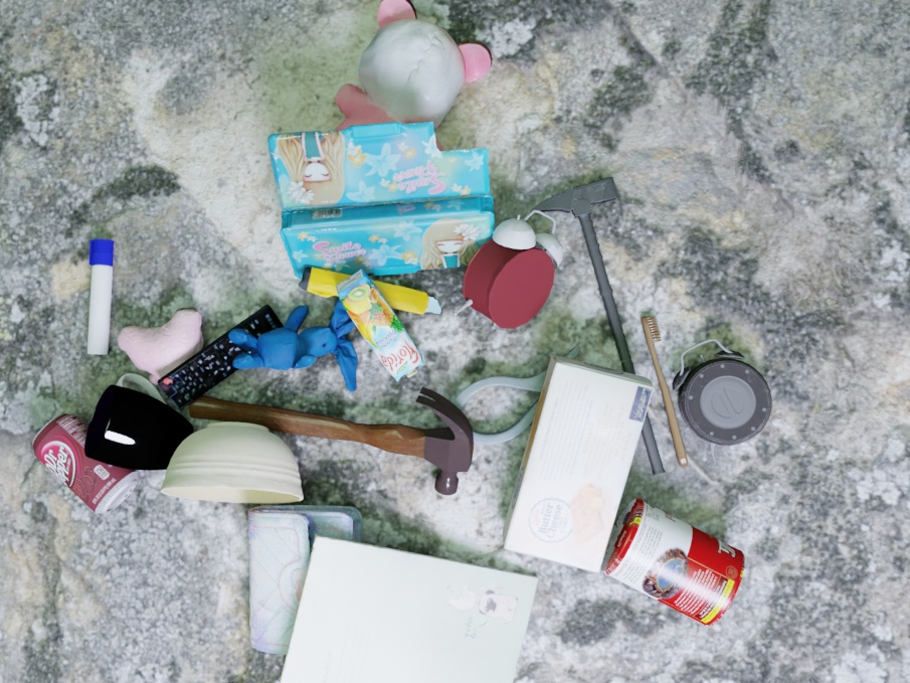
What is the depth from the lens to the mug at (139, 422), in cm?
103.3
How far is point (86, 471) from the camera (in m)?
1.014
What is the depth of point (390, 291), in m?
1.012
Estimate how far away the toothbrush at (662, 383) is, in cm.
99.5
